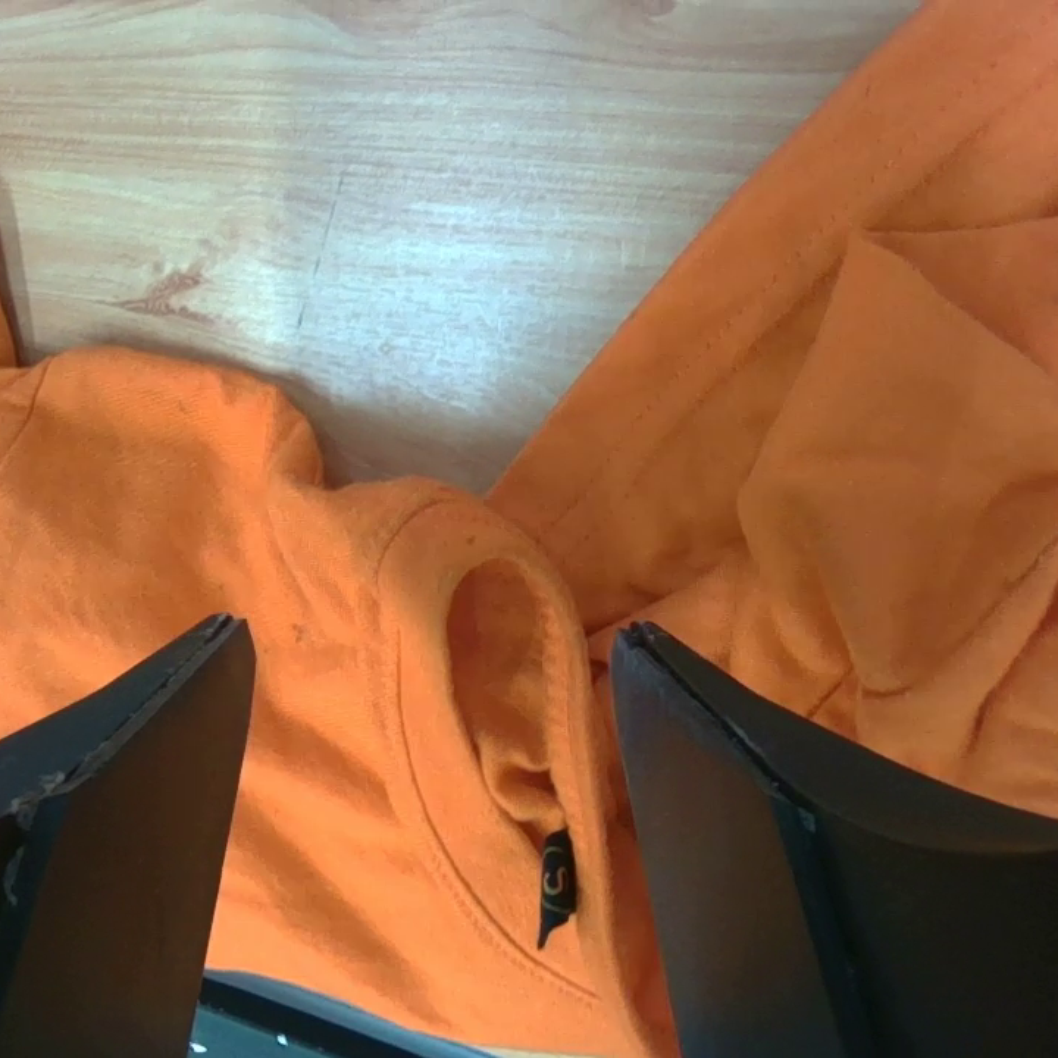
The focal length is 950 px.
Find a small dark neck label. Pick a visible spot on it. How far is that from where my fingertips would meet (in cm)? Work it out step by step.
Where the fingertips would meet: at (426, 635), depth: about 14.9 cm
Small dark neck label: at (559, 886), depth: about 19.1 cm
Ahead = object depth - fingertip depth = 19.1 - 14.9 = 4.2 cm
Right of the fingertips: about 2.7 cm
Down from the fingertips: about 5.6 cm
Straight-line distance = sqrt(ahead^2 + right^2 + down^2) = sqrt(4.2^2 + 2.7^2 + 5.6^2) = 7.5 cm
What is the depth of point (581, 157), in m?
0.164
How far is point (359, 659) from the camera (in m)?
0.205
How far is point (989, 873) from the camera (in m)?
0.047
